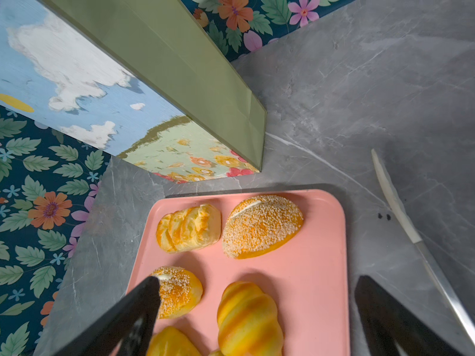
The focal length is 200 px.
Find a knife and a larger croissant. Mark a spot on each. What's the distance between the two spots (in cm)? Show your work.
Knife: at (396, 205), depth ≈ 18.0 cm
Larger croissant: at (250, 328), depth ≈ 19.7 cm
Gap across the image ≈ 17.5 cm
Depth gap = 19.7 − 18.0 = 1.7 cm
Distance = √(gap across the image² + depth gap²) = √(17.5² + 1.7²) = 17.6 cm
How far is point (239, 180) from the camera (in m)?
0.34
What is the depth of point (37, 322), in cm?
57.5
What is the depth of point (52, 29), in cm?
13.4
